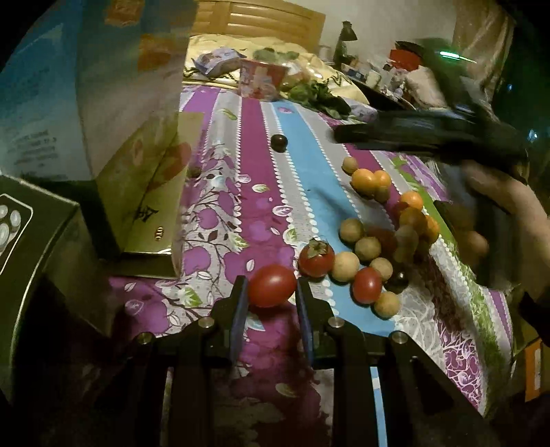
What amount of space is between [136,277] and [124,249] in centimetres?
2.6

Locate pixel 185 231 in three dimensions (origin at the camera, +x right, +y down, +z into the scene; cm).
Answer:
(-6.5, 0.2, 14.5)

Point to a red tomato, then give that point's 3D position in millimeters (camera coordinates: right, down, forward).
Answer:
(271, 289), at (-2, 33, 113)

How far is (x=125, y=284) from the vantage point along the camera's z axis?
0.11m

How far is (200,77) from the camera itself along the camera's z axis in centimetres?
44.2

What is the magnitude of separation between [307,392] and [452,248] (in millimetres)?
302

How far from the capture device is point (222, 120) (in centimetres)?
30.2

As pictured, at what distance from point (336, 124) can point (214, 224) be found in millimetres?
420

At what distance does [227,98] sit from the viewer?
404 mm

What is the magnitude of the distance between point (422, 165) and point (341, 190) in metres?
0.36

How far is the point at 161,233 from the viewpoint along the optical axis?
116 millimetres

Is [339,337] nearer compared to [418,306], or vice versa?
[339,337]

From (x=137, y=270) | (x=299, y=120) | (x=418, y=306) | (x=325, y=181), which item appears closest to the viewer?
(x=137, y=270)

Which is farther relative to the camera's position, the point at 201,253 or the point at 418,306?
the point at 418,306

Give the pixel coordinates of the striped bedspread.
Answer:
(303, 165)

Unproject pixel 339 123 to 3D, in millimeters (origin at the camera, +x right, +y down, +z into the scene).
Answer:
(159, -258, 455)

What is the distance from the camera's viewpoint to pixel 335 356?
6.2 centimetres

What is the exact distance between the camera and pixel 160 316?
0.11 meters

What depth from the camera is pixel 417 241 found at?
20.4cm
